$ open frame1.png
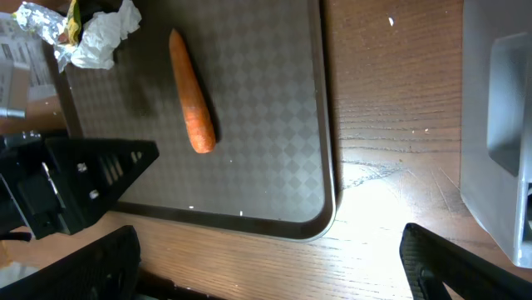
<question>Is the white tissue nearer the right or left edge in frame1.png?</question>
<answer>left</answer>
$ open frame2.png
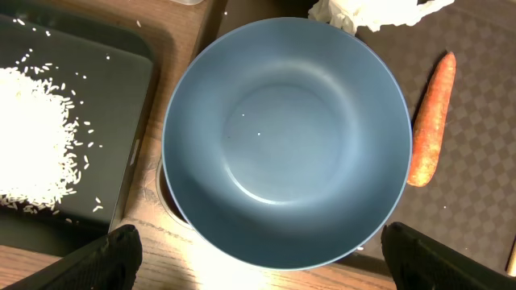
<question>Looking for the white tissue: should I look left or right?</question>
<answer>right</answer>
